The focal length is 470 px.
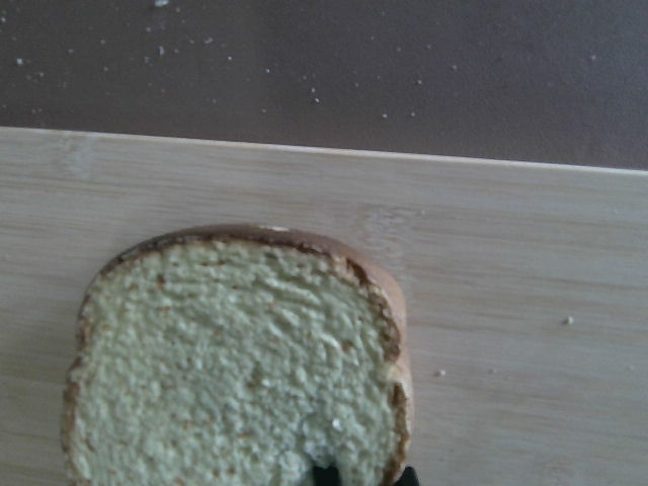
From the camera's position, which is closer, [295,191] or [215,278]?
[215,278]

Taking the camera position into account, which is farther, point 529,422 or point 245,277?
point 529,422

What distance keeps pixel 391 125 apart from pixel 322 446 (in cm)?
10.7

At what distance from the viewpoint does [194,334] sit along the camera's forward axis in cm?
12.9

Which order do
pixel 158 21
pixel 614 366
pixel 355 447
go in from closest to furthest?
pixel 355 447 < pixel 614 366 < pixel 158 21

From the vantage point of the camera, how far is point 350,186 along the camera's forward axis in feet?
0.502

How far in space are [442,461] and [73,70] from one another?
0.197 m

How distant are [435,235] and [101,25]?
14.6cm

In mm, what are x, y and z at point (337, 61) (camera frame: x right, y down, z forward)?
(4, -64, 166)

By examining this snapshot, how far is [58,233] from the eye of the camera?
0.166m

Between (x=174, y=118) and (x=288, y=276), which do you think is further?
(x=174, y=118)

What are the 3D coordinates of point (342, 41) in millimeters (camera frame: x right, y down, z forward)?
(6, -71, 166)

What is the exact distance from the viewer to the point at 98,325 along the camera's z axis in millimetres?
134

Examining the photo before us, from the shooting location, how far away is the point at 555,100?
158mm

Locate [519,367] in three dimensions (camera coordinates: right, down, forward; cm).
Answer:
(6.3, 4.1, 15.2)

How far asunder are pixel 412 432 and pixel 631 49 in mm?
147

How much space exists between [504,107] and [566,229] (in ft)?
0.153

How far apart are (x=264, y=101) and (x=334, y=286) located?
0.082 metres

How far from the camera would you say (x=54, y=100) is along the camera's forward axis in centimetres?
18.1

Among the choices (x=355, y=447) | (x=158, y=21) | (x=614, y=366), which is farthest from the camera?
(x=158, y=21)

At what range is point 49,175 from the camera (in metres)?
0.165

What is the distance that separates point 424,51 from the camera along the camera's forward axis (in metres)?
0.162

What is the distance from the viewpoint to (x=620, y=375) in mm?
148
